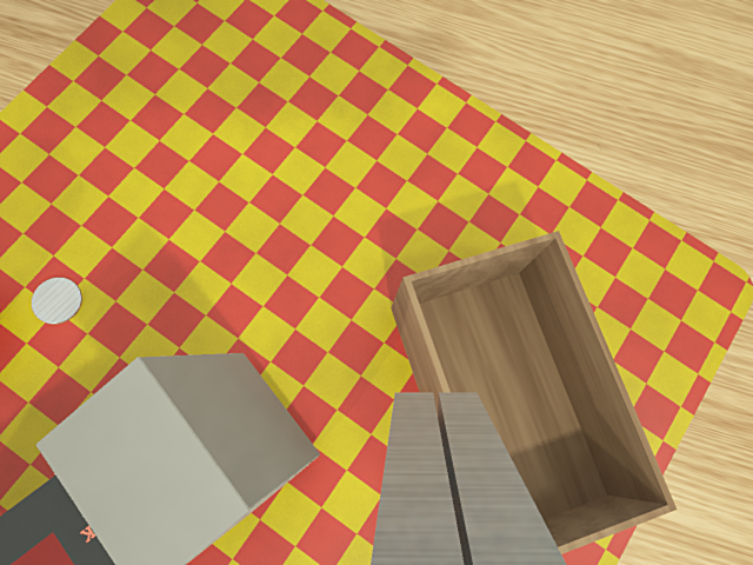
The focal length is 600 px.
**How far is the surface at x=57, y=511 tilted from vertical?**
90 deg.

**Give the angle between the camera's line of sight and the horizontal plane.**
74 deg.

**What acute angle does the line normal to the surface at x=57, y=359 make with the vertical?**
0 deg.

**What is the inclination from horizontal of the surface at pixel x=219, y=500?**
16 deg.

